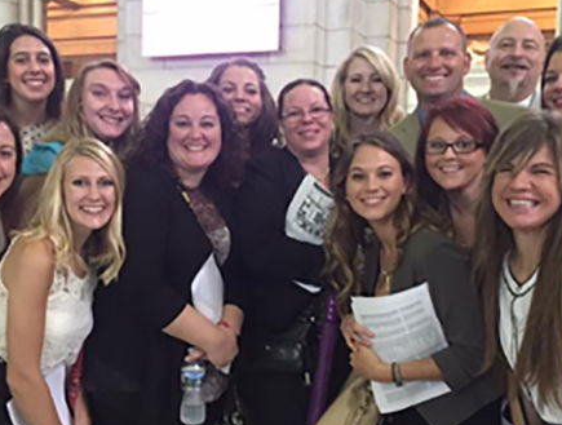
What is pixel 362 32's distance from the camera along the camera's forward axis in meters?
9.79

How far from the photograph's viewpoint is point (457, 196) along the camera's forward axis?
2.32 meters

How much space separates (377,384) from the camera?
2.14 meters

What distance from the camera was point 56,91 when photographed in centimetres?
299

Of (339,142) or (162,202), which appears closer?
(162,202)

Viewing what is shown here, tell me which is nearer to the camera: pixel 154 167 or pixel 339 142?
pixel 154 167

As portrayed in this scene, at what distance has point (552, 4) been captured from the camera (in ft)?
32.9

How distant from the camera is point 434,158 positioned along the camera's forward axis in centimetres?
225

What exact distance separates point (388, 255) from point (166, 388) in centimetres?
85

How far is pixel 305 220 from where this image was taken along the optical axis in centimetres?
250

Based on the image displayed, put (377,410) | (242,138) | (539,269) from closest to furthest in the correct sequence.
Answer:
1. (539,269)
2. (377,410)
3. (242,138)

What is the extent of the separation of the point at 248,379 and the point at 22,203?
3.35ft

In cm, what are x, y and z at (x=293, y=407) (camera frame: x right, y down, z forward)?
(5, 69, 241)

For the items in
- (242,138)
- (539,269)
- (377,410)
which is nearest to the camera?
(539,269)

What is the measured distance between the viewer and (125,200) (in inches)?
89.2

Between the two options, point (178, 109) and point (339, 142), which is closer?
point (178, 109)

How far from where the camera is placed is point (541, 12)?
33.3 ft

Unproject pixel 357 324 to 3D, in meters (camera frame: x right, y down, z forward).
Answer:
(0.24, 0.36, 2.18)

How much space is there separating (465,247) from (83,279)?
121cm

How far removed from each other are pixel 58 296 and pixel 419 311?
1.09 m

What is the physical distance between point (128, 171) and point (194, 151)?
0.23 meters

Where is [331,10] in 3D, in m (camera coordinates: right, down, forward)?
(0.66, -2.64, 9.36)

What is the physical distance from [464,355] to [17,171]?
1563 mm
